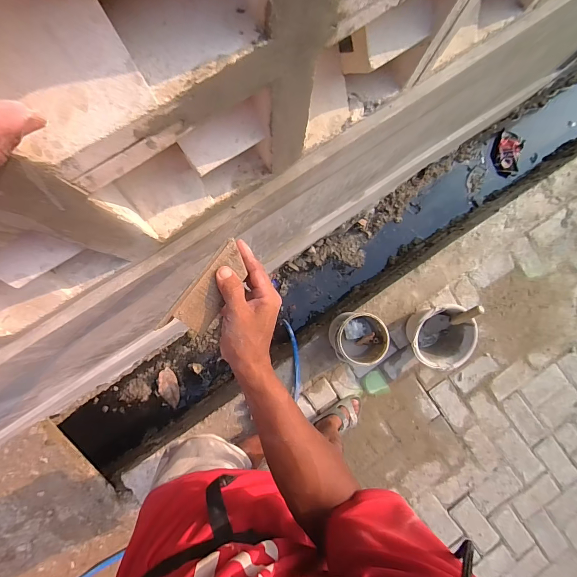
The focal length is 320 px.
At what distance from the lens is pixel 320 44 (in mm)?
228

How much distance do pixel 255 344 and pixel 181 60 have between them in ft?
0.818

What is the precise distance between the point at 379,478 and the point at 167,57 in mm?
1393

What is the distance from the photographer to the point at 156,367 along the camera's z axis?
1.475m

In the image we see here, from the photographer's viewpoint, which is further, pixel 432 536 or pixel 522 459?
pixel 522 459

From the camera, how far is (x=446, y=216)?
5.173 ft

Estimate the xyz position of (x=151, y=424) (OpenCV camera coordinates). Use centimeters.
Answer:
(-63.9, 63.4, 148.6)

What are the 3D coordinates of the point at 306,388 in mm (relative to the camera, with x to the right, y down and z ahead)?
(68, 377, 1204)

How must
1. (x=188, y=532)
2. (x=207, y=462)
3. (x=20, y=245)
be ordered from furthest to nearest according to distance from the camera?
(x=207, y=462), (x=188, y=532), (x=20, y=245)

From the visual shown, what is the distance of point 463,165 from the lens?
5.163 feet

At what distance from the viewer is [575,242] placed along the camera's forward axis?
126.1 cm

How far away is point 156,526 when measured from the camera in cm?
47.6

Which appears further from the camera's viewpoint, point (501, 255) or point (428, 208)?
point (428, 208)

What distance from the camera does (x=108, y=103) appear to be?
182mm

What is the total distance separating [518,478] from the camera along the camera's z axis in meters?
1.185

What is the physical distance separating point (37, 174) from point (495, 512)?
1.626 meters

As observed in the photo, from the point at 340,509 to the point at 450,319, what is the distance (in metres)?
0.967

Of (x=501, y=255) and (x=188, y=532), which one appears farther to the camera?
(x=501, y=255)

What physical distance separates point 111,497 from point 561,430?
166.3 cm

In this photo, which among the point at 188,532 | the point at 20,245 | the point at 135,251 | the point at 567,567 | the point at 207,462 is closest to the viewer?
the point at 20,245

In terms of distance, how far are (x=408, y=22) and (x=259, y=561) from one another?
0.552m

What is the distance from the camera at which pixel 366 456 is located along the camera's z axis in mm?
1214

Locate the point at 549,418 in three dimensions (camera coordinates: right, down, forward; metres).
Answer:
(1.003, 0.500, 1.219)
